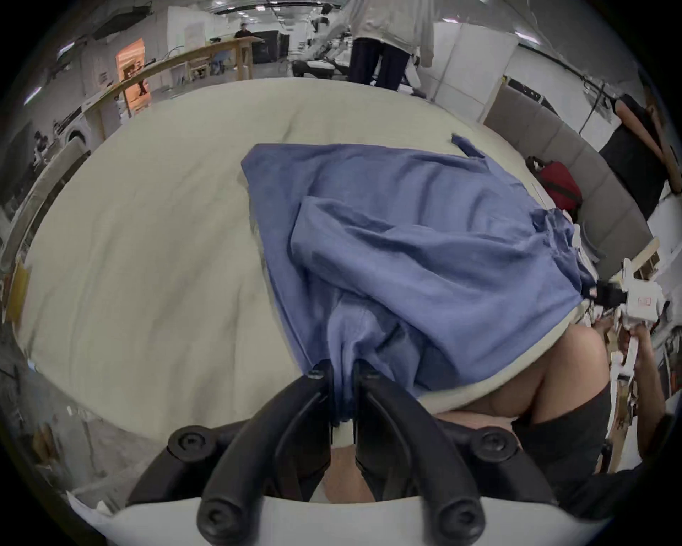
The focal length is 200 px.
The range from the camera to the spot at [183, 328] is 118 mm.
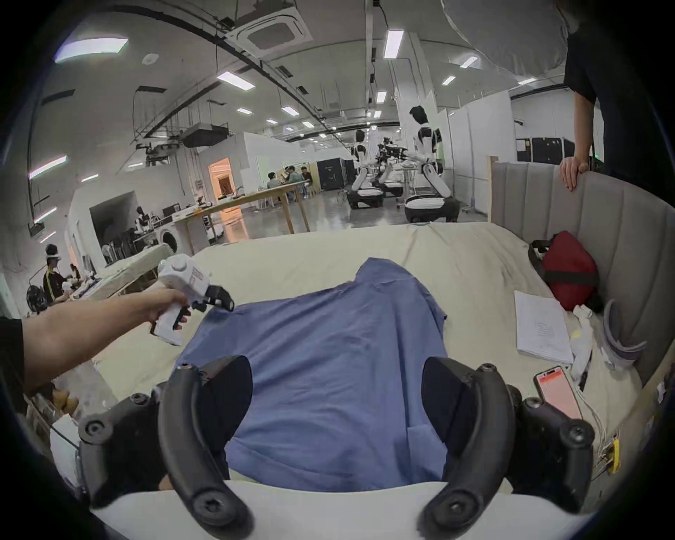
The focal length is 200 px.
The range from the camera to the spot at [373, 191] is 3649 mm.
